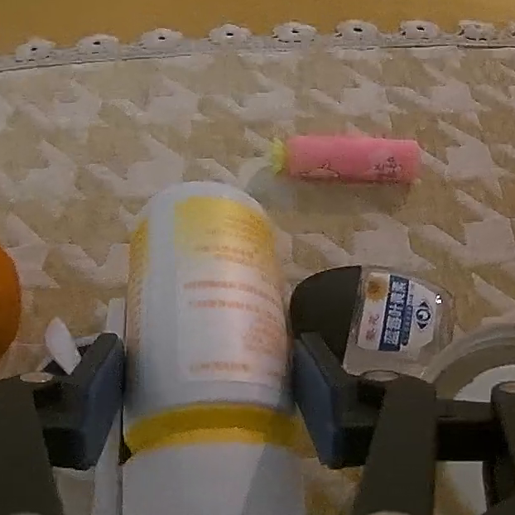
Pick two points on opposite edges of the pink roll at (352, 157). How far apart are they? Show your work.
True size: about 6.0 cm
Opposite edges: (271, 153), (419, 162)
Size in pixels = sqrt((419 - 271)^2 + (162 - 153)^2) = 148 px
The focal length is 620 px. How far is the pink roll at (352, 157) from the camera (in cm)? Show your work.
Depth = focal length * true size / size in pixels = 620 * 6.0 / 148 = 25.1 cm
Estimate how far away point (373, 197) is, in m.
0.24
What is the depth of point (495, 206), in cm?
23.7
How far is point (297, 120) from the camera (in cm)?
27.7
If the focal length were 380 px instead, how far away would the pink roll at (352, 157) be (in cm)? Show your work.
Depth = focal length * true size / size in pixels = 380 * 6.0 / 148 = 15.4 cm
